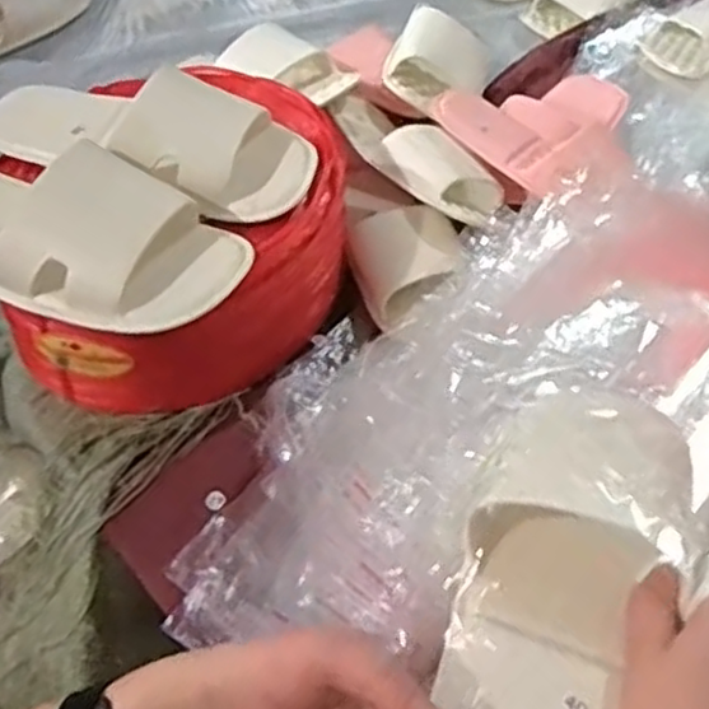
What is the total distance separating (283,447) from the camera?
0.545 m

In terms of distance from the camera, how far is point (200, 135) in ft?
2.005

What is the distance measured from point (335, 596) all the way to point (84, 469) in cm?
24.0

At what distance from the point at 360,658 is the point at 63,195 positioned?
0.335 m

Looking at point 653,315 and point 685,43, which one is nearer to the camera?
point 653,315

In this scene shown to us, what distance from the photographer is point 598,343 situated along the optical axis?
0.605 metres

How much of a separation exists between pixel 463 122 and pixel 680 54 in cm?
35.7

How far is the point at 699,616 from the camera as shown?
417mm

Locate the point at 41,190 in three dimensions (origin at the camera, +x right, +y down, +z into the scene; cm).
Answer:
(-20.3, -10.6, 55.0)

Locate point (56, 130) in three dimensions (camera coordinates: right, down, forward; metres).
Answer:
(-0.236, -0.177, 0.669)

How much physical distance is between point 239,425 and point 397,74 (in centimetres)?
40.0

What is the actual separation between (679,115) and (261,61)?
1.444 feet

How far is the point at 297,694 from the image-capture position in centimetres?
40.1

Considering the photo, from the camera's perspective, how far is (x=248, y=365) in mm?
670

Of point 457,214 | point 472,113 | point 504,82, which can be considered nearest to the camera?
point 457,214

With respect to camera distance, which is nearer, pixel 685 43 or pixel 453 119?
pixel 453 119

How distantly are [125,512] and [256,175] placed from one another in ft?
0.849

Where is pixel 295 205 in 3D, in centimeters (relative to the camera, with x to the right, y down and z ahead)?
(-4.3, -10.9, 62.3)

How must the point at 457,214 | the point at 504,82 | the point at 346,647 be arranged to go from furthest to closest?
the point at 504,82, the point at 457,214, the point at 346,647

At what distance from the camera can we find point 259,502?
575mm

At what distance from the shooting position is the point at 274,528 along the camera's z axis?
56.6 cm

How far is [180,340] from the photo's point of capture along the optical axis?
0.604m

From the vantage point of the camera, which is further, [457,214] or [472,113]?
[472,113]
